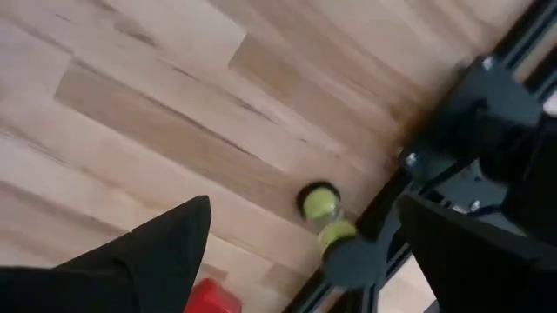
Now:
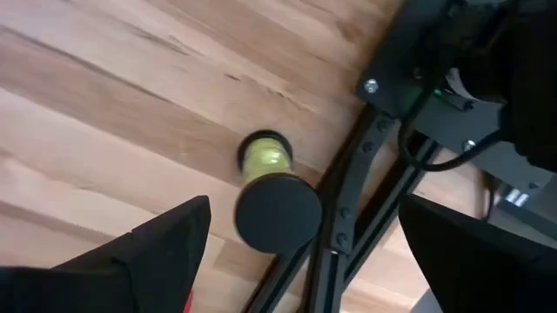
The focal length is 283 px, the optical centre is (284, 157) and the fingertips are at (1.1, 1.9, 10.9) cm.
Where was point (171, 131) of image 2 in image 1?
[249, 177]
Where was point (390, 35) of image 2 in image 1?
[429, 124]
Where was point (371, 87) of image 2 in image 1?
[410, 160]
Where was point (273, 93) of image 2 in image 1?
[332, 154]
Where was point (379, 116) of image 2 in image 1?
[413, 181]
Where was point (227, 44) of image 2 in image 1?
[305, 116]
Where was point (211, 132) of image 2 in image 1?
[279, 180]
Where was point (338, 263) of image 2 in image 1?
[373, 292]
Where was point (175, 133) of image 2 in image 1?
[250, 179]
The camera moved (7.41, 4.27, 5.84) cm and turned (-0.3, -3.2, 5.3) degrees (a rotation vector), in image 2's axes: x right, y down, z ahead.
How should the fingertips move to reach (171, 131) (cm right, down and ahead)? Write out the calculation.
Match in image 1: (249, 177)
Lens distortion: small
With the camera's turn undone = (249, 177) rotated by (0.3, 3.2, -5.3) degrees = (267, 178)
Parallax in x = 267 - 171 = 96 px
Pixels from centre = 267 - 284 = -17 px
Depth = (focal length · move right - pixels from centre · move ahead) / parallax = (283 · 7.41 - (-17) · 5.84) / 96 = (2097.03 - (-99.28)) / 96 = 2196.31 / 96 = 22.9 cm
Right of the camera = (x - centre x) · depth / focal length = (171 - 284) · 22.9 / 283 = -9.1 cm
Down from the camera = (y - centre y) · depth / focal length = (131 - 157) · 22.9 / 283 = -2.1 cm
Offset = (right, down, depth) - fingertips = (-9.1, -2.1, 22.9) - (1.1, 1.9, 10.9) = (-10.2, -4.0, 12.0) cm
Between the fingers? no
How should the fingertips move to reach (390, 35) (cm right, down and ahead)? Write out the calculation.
Match in image 1: (429, 124)
Lens distortion: small
With the camera's turn undone = (429, 124) rotated by (0.3, 3.2, -5.3) degrees = (446, 107)
Parallax in y = 107 - 35 = 72 px
Pixels from centre = 107 - 157 = -50 px
Depth = (focal length · move down - pixels from centre · move ahead) / parallax = (283 · 4.27 - (-50) · 5.84) / 72 = (1208.41 - (-292)) / 72 = 1500.41 / 72 = 20.8 cm
Right of the camera = (x - centre x) · depth / focal length = (390 - 284) · 20.8 / 283 = 7.8 cm
Down from the camera = (y - centre y) · depth / focal length = (35 - 157) · 20.8 / 283 = -9.0 cm
Offset = (right, down, depth) - fingertips = (7.8, -9.0, 20.8) - (1.1, 1.9, 10.9) = (6.7, -10.9, 9.9) cm
Between the fingers? no
